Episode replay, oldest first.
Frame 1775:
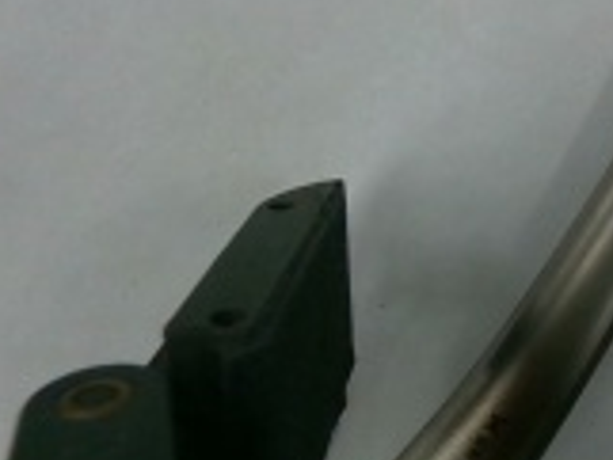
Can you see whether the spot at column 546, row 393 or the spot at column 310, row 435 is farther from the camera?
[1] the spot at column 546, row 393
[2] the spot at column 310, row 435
1
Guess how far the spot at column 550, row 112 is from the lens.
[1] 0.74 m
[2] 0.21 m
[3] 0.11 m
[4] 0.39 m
3
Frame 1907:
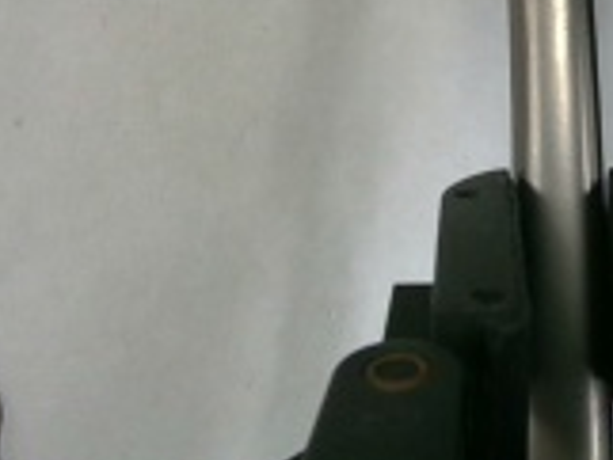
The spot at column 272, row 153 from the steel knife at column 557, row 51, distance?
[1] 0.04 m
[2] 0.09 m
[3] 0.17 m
2
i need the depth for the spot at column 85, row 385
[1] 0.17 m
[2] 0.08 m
1
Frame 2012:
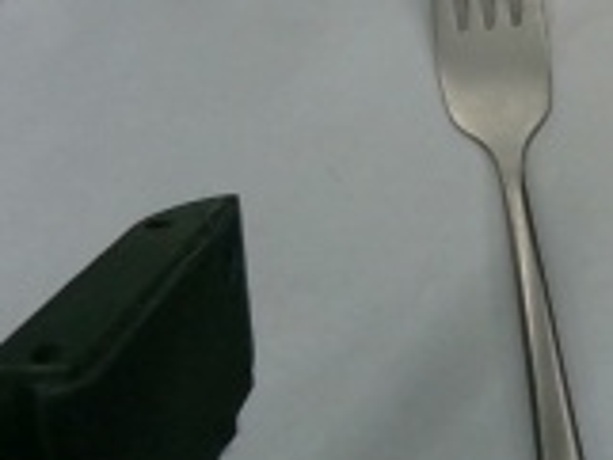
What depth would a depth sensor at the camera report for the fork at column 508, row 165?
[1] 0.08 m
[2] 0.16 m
2
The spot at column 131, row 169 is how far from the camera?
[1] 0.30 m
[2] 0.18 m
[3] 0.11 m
2
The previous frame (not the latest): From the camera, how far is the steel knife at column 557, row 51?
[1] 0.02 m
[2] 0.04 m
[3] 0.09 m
3
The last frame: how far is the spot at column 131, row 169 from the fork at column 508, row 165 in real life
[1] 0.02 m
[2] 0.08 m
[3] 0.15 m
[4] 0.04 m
2
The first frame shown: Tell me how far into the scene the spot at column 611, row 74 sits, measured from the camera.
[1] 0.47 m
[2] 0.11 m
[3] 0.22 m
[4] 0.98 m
2
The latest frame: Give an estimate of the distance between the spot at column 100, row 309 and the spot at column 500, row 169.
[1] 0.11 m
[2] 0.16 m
1
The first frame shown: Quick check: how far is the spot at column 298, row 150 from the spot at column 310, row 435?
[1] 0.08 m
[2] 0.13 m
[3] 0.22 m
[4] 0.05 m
4
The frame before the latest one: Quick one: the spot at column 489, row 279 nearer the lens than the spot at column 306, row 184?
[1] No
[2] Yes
2
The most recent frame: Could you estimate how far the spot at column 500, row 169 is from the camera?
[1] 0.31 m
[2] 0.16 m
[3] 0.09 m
2
